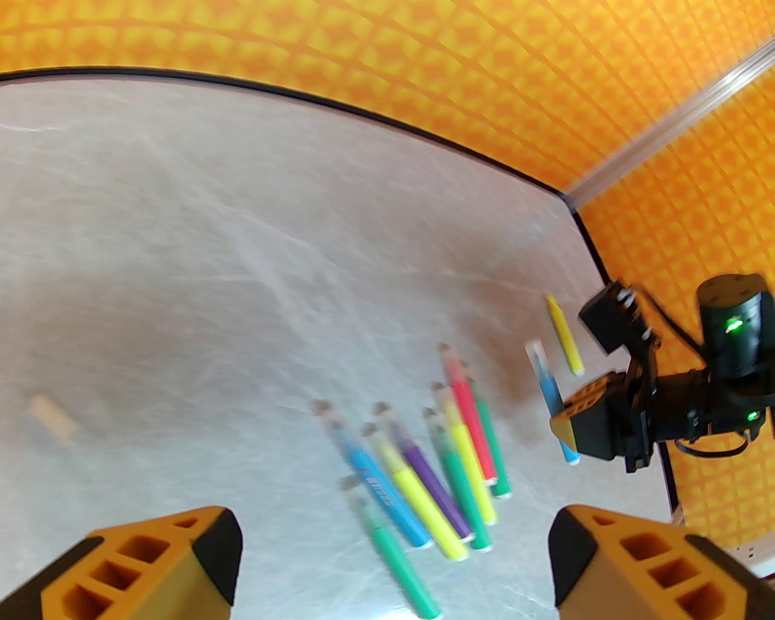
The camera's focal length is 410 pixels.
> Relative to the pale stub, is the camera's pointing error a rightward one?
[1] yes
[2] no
[1] yes
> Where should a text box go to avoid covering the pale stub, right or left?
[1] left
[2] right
[2] right
